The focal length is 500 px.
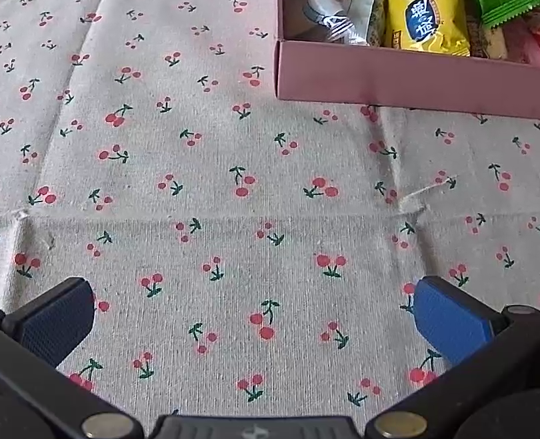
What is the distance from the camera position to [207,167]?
0.860 ft

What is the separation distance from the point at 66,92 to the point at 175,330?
0.17m

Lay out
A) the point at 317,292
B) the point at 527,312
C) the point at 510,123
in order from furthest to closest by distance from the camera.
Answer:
the point at 510,123
the point at 317,292
the point at 527,312

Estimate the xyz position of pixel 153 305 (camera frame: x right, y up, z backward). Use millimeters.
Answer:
(-54, -41, -224)

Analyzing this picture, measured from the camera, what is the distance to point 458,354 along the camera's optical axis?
0.368 feet

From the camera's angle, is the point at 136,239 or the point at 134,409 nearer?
the point at 134,409

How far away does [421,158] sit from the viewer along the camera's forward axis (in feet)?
0.89

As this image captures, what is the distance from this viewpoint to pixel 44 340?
0.11 meters

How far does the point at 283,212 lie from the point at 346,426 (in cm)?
18.8

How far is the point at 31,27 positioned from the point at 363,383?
0.33 meters

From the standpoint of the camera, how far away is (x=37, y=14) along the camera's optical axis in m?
0.33

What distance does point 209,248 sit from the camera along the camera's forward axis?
0.785 feet

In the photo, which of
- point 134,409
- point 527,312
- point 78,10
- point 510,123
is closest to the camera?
point 527,312

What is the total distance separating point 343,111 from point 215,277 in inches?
4.88

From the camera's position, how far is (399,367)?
209 millimetres

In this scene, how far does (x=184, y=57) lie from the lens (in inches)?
12.02

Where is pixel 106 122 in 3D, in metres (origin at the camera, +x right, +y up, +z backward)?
(-0.097, 0.056, -0.278)

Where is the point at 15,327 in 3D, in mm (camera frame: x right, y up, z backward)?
(-54, -24, -95)

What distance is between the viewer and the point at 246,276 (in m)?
0.23

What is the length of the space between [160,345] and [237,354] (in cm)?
3.5

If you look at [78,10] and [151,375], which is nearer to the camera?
[151,375]

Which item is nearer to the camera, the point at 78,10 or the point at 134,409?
the point at 134,409

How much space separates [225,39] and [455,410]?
0.967 ft
